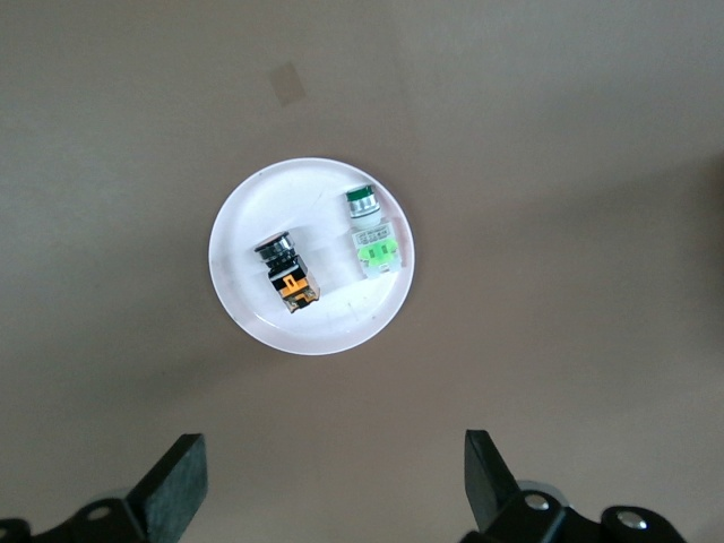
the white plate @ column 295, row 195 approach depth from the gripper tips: 241 millimetres
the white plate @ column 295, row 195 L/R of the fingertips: Left
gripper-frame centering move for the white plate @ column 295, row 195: Left: 53 millimetres, then up: 115 millimetres
